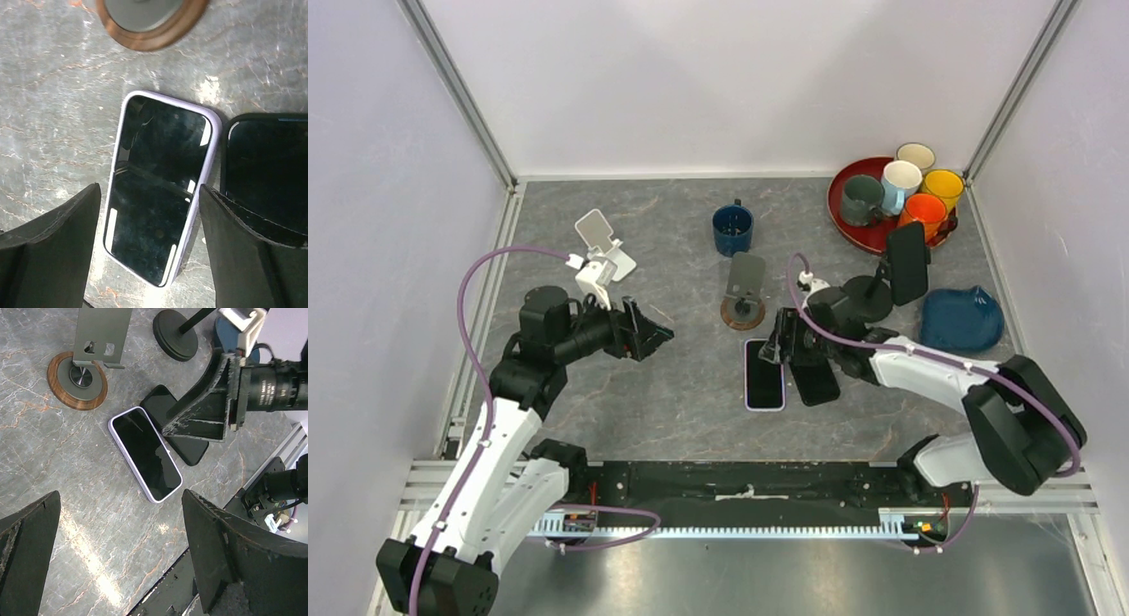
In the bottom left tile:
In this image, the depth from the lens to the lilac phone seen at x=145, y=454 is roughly 398mm.
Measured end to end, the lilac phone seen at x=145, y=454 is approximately 152mm.
